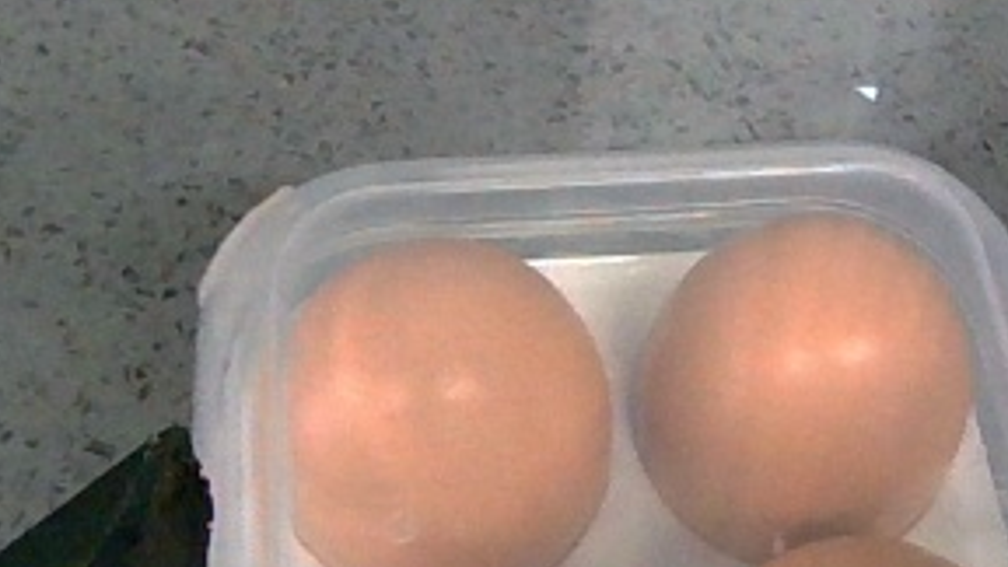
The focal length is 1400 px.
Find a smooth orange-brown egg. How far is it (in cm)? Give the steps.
Pixel: (803, 383)
Edges: (637, 413), (968, 353)
Span in the image = √((968 − 637)² + (413 − 353)²) = 336 px
Actual span ≈ 3.8 cm
Distance from the camera = focal length × actual span / span in the image = 1400 × 3.8 / 336 = 15.8 cm
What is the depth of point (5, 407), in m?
0.198
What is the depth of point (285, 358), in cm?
14.6
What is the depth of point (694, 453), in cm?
15.5
